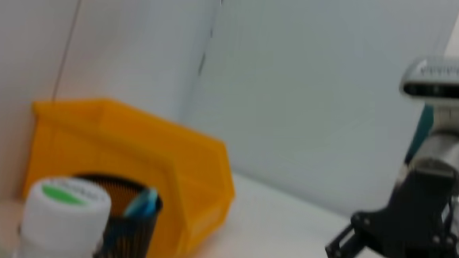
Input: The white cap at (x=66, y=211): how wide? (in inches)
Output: That'd be about 1.2 inches.
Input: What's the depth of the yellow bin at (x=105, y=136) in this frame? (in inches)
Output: Depth: 19.9 inches.
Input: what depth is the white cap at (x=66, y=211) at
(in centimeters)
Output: Somewhere near 18.0 centimeters.
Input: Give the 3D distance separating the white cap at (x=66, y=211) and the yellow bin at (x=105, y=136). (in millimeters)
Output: The distance is about 332 millimeters.
